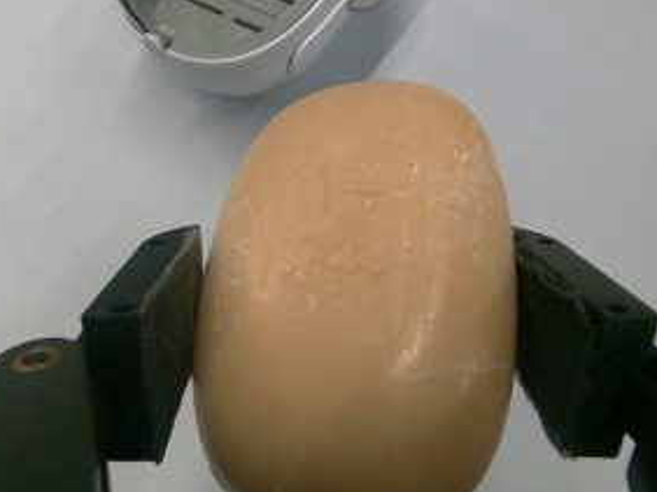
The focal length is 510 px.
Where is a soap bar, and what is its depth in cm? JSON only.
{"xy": [352, 346], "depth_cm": 7.8}
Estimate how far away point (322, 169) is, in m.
0.091
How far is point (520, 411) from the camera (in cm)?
20.1
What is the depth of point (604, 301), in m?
0.076
